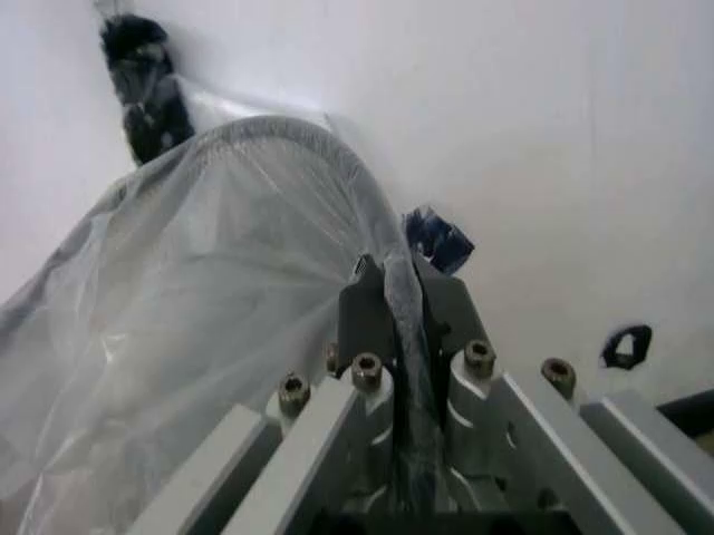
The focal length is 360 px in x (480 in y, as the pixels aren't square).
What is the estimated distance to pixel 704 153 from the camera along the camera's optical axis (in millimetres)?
360

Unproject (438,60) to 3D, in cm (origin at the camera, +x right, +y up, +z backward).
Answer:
(8.1, 14.7, -33.8)

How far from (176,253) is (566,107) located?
360 mm

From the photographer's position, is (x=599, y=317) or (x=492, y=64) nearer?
(x=492, y=64)

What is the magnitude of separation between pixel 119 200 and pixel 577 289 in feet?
1.494

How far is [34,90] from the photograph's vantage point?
366 mm

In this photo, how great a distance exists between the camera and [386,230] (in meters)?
0.119

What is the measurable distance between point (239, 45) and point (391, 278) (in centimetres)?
30.7

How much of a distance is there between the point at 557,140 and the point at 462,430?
35.1 centimetres

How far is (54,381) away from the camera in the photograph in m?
0.187

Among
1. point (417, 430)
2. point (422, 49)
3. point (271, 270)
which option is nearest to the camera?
point (417, 430)

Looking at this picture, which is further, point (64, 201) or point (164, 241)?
point (64, 201)

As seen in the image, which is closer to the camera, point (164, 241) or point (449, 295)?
point (449, 295)

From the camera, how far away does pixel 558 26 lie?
324mm

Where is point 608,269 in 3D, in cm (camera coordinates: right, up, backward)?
(29.6, 0.0, -41.2)

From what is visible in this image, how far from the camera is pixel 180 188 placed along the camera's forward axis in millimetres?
174

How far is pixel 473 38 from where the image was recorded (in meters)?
0.330

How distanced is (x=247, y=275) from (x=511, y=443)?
5.44 inches

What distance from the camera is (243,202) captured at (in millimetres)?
170

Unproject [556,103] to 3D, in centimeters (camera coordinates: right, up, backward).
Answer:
(19.8, 12.1, -34.8)

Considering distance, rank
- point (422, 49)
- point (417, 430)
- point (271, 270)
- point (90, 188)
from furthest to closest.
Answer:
1. point (90, 188)
2. point (422, 49)
3. point (271, 270)
4. point (417, 430)

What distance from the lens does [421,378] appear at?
9.7cm

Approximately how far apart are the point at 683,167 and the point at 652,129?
0.051 metres
